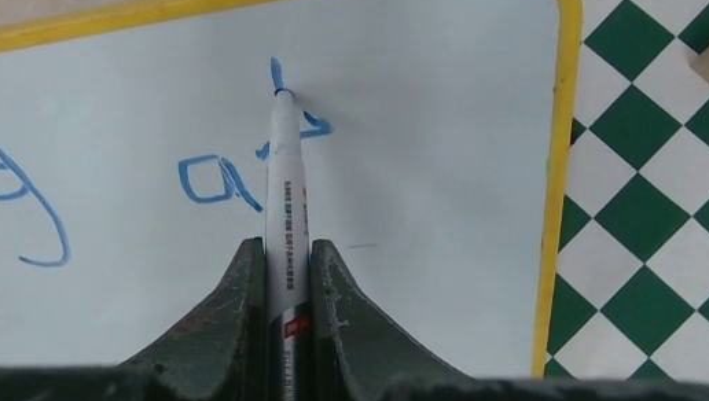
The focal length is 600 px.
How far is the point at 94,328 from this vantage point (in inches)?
10.20

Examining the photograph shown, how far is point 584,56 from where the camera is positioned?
0.36 meters

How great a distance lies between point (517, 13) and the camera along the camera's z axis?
15.6 centimetres

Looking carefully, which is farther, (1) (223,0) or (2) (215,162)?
(2) (215,162)

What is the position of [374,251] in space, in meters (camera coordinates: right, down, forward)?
(0.007, 0.019, 0.225)

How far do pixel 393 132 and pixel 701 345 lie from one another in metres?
0.26

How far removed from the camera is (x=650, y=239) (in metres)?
0.35

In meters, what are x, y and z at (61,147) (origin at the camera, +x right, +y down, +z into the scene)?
(-0.095, -0.017, 0.185)

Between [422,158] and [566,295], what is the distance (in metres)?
0.20

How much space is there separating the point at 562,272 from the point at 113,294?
0.25 m

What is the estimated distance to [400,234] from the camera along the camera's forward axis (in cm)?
21.9

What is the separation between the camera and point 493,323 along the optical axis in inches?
10.17

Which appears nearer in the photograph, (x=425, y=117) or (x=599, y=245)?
(x=425, y=117)

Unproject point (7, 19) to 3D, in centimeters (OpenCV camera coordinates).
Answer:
(-25.1, -13.1, 40.5)

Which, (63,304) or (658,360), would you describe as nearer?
(63,304)

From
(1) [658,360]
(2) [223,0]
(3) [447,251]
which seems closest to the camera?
(2) [223,0]

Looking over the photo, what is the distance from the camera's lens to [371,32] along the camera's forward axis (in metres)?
0.16

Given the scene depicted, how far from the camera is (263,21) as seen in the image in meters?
0.16

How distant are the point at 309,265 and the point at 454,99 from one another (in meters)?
0.08

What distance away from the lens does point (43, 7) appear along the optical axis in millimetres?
403

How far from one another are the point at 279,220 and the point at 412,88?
6.1 centimetres

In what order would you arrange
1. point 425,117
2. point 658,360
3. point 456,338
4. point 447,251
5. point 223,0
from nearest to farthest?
point 223,0
point 425,117
point 447,251
point 456,338
point 658,360

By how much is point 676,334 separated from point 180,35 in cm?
31.8
